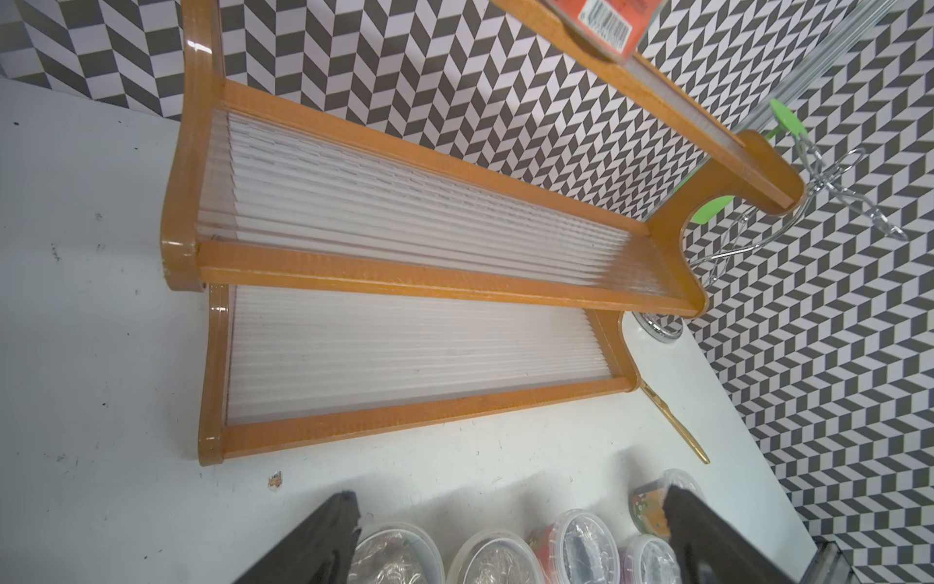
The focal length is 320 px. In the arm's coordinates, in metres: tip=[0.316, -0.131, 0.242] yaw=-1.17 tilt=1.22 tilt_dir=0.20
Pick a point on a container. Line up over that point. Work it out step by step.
Container: pixel (494, 558)
Where the gripper would land: (350, 566)
Offset right in the picture ≈ 0.095 m
Offset up in the picture ≈ 0.006 m
Picture right, in the arm's axes = (cos(yaw), sin(yaw)) = (cos(-1.17), sin(-1.17)) = (0.390, -0.921)
Picture up, in the arm's axes = (-sin(yaw), cos(yaw)) = (0.921, 0.390)
Move = offset right × picture right + offset up × picture up = 0.095 × (0.390, -0.921) + 0.006 × (0.921, 0.390) = (0.043, -0.085) m
Target = tip + move = (0.316, -0.131) + (0.043, -0.085) = (0.359, -0.216) m
Distance to move = √(0.043² + (-0.085)²) = 0.095 m
Lined up to begin with (within 0.02 m)? 0.095 ≥ 0.02, so no
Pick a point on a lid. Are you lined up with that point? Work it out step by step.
Lid: pixel (650, 562)
Where the gripper would land: (350, 566)
Offset right in the picture ≈ 0.264 m
Offset up in the picture ≈ 0.009 m
Picture right, in the arm's axes = (cos(yaw), sin(yaw)) = (cos(-1.17), sin(-1.17)) = (0.390, -0.921)
Picture up, in the arm's axes = (-sin(yaw), cos(yaw)) = (0.921, 0.390)
Move = offset right × picture right + offset up × picture up = 0.264 × (0.390, -0.921) + 0.009 × (0.921, 0.390) = (0.111, -0.240) m
Target = tip + move = (0.316, -0.131) + (0.111, -0.240) = (0.427, -0.371) m
Distance to move = √(0.111² + (-0.240)²) = 0.264 m
Lined up (within 0.02 m)? 0.264 ≥ 0.02, so no
